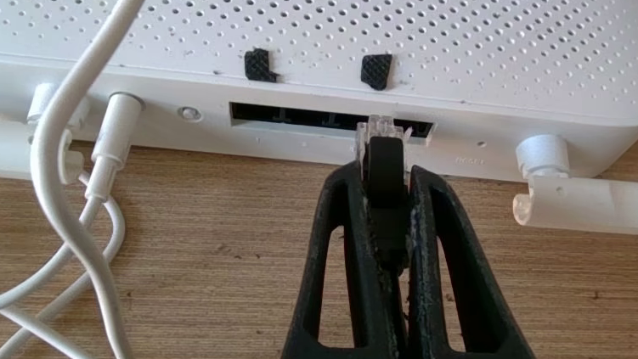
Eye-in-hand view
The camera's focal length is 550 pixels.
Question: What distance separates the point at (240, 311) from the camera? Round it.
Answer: The distance from the camera to the point at (240, 311) is 6 inches.

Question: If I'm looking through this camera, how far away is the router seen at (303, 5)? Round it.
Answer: Along the camera's viewing axis, the router seen at (303, 5) is 6 inches out.

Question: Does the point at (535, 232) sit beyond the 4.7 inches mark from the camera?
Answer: yes

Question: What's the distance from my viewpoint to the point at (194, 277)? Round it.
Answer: The camera sees the point at (194, 277) at a depth of 6 inches.

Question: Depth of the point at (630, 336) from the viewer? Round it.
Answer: The estimated depth of the point at (630, 336) from the camera is 6 inches.

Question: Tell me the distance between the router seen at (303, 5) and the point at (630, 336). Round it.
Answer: Straight-line distance, the router seen at (303, 5) to the point at (630, 336): 5 inches.

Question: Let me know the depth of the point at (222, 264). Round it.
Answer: The point at (222, 264) appears at a camera distance of 6 inches.

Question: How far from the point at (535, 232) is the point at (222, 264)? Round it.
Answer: The 3D distance between the point at (222, 264) and the point at (535, 232) comes to 4 inches.

